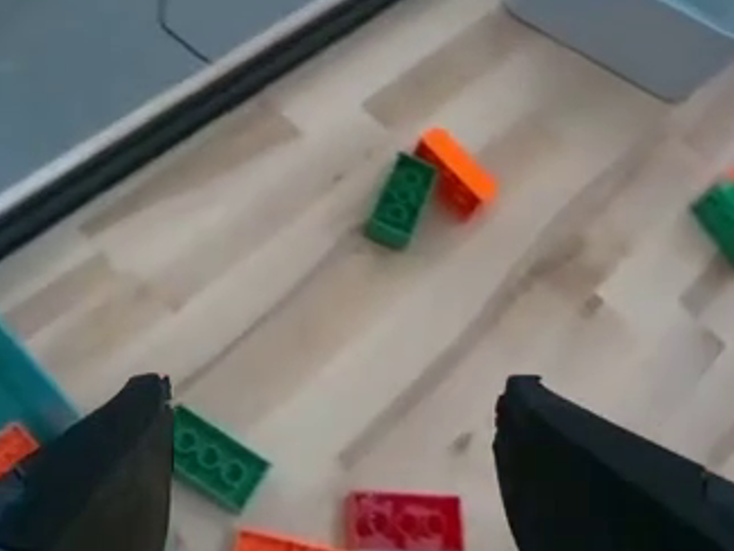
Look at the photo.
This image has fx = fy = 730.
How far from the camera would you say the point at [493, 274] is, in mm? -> 524 millimeters.
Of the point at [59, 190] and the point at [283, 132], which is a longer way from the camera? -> The point at [283, 132].
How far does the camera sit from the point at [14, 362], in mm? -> 356 millimeters.
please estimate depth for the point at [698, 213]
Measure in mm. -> 590 millimeters.
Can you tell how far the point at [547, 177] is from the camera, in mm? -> 575 millimeters.
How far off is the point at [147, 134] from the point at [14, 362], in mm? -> 200 millimeters.
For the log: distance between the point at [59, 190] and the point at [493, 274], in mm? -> 300 millimeters.
